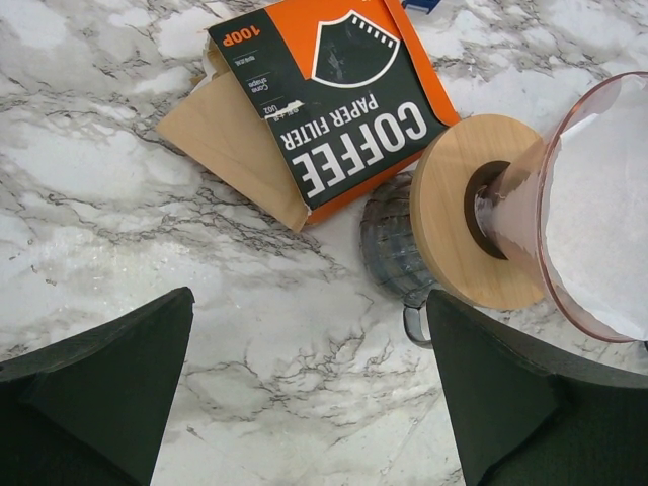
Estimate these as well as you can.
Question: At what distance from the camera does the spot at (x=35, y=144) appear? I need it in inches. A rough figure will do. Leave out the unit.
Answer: 10

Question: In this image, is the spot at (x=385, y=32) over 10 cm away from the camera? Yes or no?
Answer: Yes.

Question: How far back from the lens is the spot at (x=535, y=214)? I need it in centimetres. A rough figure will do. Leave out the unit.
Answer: 15

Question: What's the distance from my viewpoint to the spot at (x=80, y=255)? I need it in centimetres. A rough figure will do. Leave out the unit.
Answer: 26

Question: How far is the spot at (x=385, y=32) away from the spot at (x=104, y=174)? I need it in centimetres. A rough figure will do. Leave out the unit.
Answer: 22

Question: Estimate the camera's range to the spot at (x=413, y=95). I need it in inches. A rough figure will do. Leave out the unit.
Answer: 11

